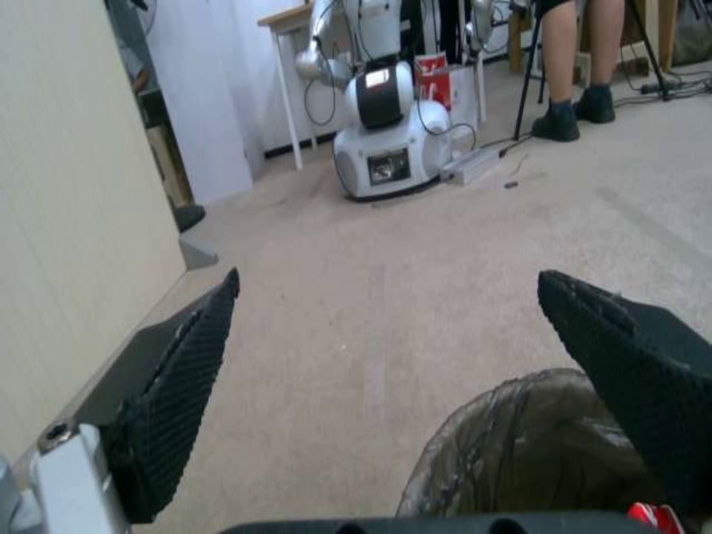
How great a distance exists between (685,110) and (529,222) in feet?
3.225

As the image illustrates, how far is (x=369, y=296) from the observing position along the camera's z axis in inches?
37.28

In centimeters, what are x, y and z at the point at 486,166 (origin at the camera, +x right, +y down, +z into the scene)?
(53.3, -30.3, 144.5)

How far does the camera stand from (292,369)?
0.787 m

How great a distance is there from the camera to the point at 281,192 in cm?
187.5

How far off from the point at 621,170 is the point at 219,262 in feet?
4.587

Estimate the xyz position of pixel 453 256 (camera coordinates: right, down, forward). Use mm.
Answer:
(277, -24, 1005)

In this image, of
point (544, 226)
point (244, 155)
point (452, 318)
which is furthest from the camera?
point (244, 155)

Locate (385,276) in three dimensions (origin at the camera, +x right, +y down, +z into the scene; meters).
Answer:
(0.088, 0.018, 1.009)

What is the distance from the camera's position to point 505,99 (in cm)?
221.4

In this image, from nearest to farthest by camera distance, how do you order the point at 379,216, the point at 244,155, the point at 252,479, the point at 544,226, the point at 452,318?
1. the point at 252,479
2. the point at 452,318
3. the point at 544,226
4. the point at 379,216
5. the point at 244,155

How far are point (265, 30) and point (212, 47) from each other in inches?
20.72

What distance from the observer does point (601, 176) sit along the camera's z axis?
1176 millimetres

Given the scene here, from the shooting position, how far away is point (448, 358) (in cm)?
71.6

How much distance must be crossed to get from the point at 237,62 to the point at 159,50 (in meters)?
0.417

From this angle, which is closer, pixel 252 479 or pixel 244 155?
pixel 252 479

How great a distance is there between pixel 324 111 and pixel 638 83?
68.65 inches

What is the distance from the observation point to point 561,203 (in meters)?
1.098

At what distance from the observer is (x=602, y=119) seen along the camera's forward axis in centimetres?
156.0

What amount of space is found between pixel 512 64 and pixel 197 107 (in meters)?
2.380

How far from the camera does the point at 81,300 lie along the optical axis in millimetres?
883

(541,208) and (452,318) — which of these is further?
(541,208)

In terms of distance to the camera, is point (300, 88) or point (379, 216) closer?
point (379, 216)
